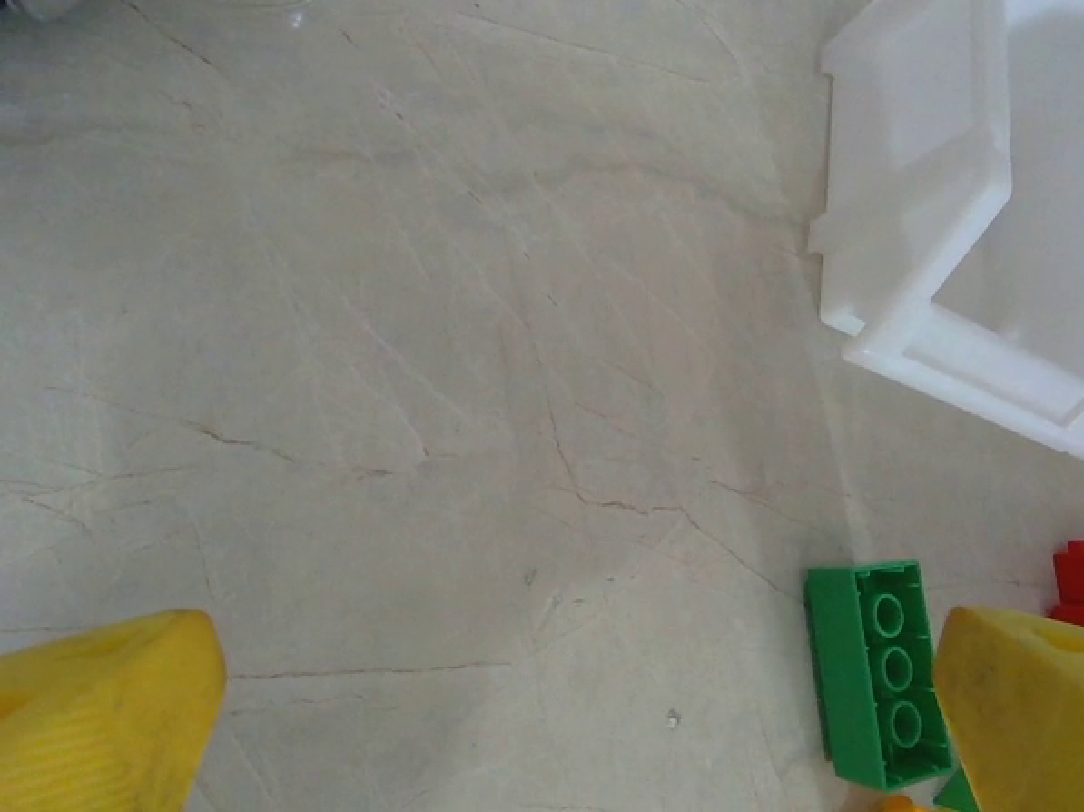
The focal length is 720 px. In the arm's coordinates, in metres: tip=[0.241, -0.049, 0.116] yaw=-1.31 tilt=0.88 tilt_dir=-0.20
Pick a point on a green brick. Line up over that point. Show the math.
Green brick: at (885, 734)
Where the gripper would land: (385, 630)
Error right in the picture ≈ 0.146 m
Error up in the picture ≈ -0.033 m
Picture right, in the arm's axes = (cos(yaw), sin(yaw)) = (cos(-1.31), sin(-1.31)) = (0.258, -0.966)
Picture up, in the arm's axes = (-sin(yaw), cos(yaw)) = (0.966, 0.258)
Move = error right × picture right + error up × picture up = 0.146 × (0.258, -0.966) + (-0.033) × (0.966, 0.258) = (0.006, -0.150) m
Target = tip + move = (0.241, -0.049) + (0.006, -0.150) = (0.247, -0.199) m
Distance to move = √(0.006² + (-0.150)²) = 0.150 m
Lined up to begin with (within 0.02 m)? 0.150 ≥ 0.02, so no
